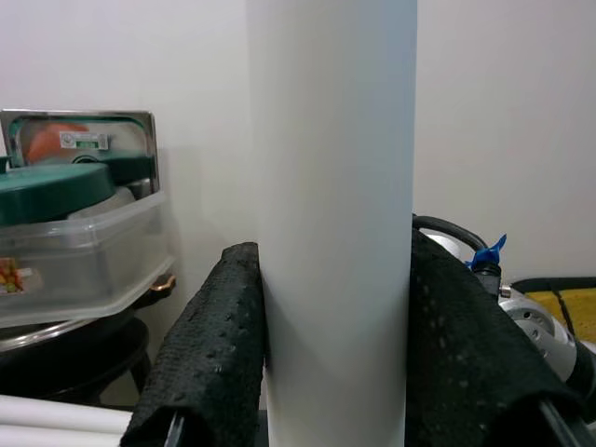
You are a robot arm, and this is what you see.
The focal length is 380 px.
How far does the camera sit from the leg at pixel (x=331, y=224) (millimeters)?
roughly 67 millimeters
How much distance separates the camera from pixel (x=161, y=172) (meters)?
roughly 0.828 meters
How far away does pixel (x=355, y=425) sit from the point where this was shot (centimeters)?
roughly 7.7 centimeters
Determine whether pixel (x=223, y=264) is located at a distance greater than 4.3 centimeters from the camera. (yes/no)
yes
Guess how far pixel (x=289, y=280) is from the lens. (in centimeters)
roughly 7.2 centimeters
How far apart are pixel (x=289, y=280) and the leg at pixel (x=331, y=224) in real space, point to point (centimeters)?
roughly 1.4 centimeters
